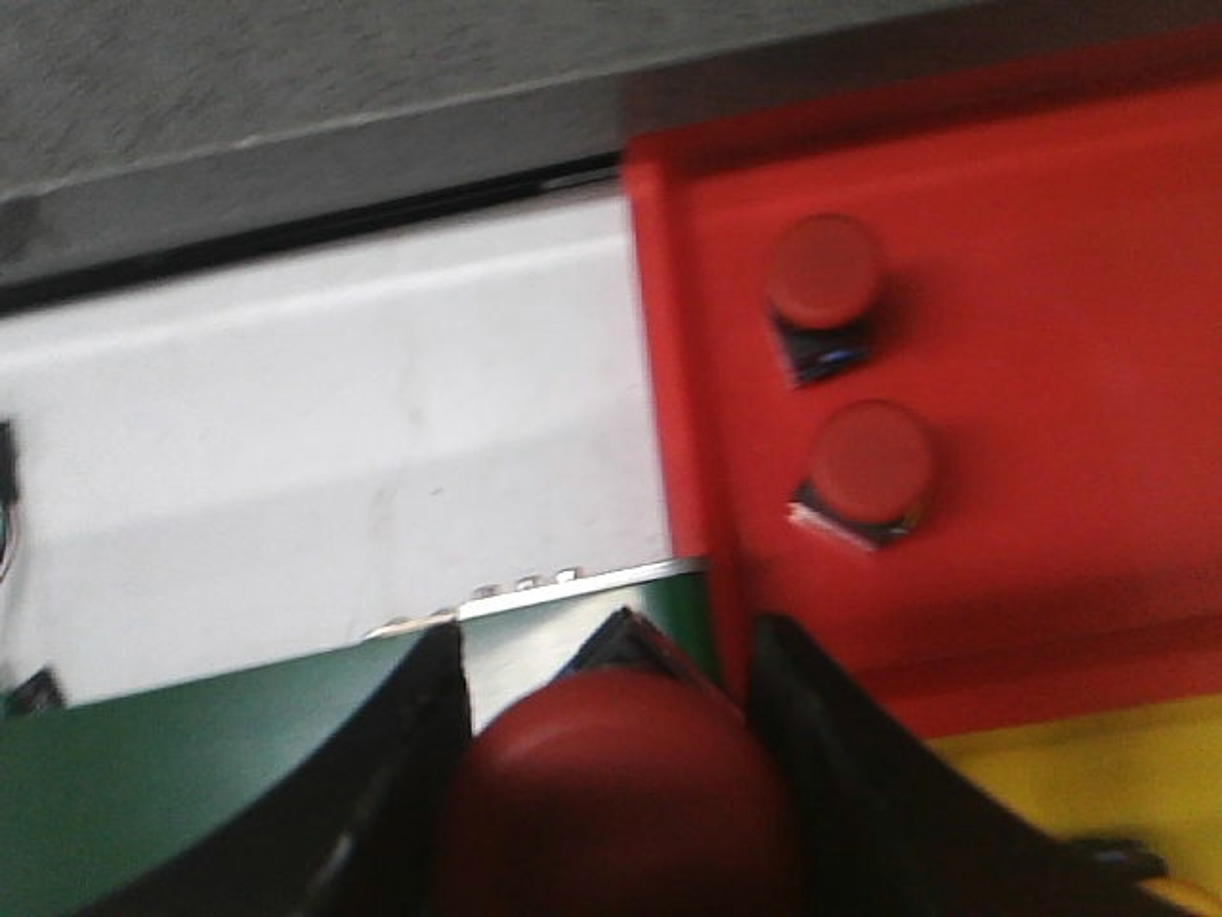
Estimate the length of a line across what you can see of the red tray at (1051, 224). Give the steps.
Actual size ≈ 22.4 cm
Edges: (918, 85), (1003, 724)
Size in pixels = √((1003 - 918)² + (724 - 85)²) = 645 px
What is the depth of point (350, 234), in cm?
41.9
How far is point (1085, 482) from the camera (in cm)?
34.0
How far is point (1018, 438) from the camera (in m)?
0.35
